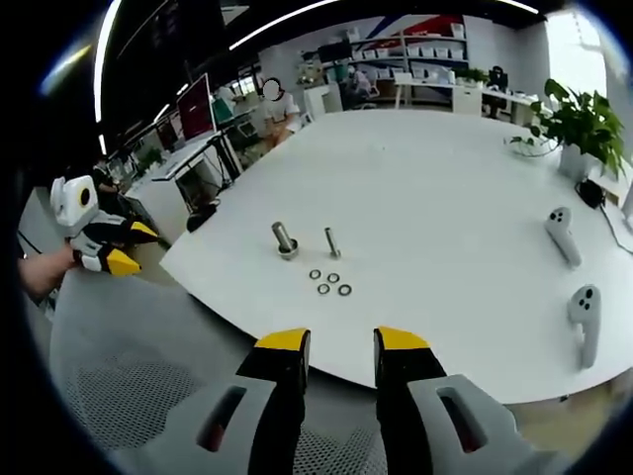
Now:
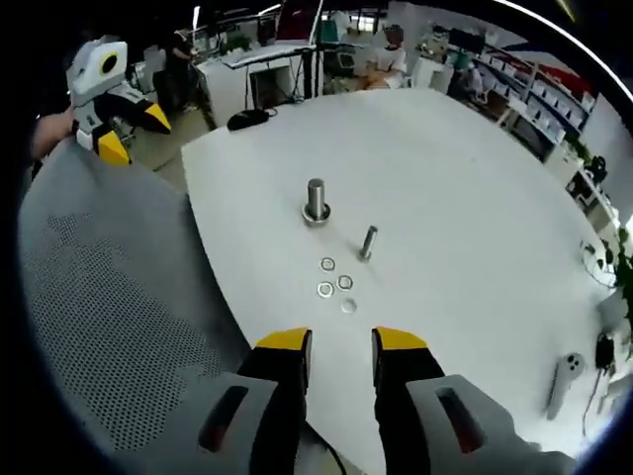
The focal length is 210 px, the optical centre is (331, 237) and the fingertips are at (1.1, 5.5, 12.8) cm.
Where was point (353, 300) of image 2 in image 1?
[346, 284]
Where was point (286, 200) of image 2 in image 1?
[261, 250]
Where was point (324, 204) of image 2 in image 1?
[290, 239]
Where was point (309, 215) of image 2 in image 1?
[283, 251]
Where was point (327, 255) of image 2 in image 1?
[312, 269]
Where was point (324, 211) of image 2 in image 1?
[293, 243]
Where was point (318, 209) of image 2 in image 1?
[288, 242]
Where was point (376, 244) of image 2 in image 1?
[340, 243]
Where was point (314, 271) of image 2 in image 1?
[308, 283]
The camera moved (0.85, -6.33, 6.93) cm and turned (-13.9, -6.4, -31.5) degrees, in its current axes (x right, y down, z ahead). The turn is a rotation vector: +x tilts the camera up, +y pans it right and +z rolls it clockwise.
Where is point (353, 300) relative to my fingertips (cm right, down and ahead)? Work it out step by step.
Match in image 1: (346, 284)
Lens distortion: small
Without the rotation = (346, 284) rotated by (13.9, 6.4, 31.5) degrees = (355, 242)
Parallax in y = 242 - 300 = -58 px
Pixels from centre = 242 - 237 = 5 px
Depth = (focal length * move down - pixels from centre * move ahead) / parallax = (210 * (-6.33) - 5 * 6.93) / (-58) = (-1329.3 - 34.65) / (-58) = -1363.95 / (-58) = 23.5 cm
Right of the camera ≈ 2.5 cm
Down from the camera ≈ 7.2 cm
From the fingertips = (right, down, depth) - fingertips = (2.5, 7.2, 23.5) - (1.1, 5.5, 12.8) = (1.4, 1.7, 10.7) cm
Between the fingers? no
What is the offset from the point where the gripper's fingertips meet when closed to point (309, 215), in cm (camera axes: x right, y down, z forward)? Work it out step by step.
Match in image 1: (283, 251)
Lens distortion: small
Without the rotation = (283, 251) rotated by (13.9, 6.4, 31.5) degrees = (319, 181)
Parallax in y = 181 - 215 = -34 px
Pixels from centre = 181 - 237 = -56 px
Depth = (focal length * move down - pixels from centre * move ahead) / parallax = (210 * (-6.33) - (-56) * 6.93) / (-34) = (-1329.3 - (-388.08)) / (-34) = -941.22 / (-34) = 27.7 cm
Right of the camera = (x - centre x) * depth / focal length = (309 - 331) * 27.7 / 210 = -2.9 cm
Down from the camera = (y - centre y) * depth / focal length = (215 - 237) * 27.7 / 210 = -2.9 cm
From the fingertips = (right, down, depth) - fingertips = (-2.9, -2.9, 27.7) - (1.1, 5.5, 12.8) = (-4.0, -8.4, 14.9) cm
Between the fingers? no
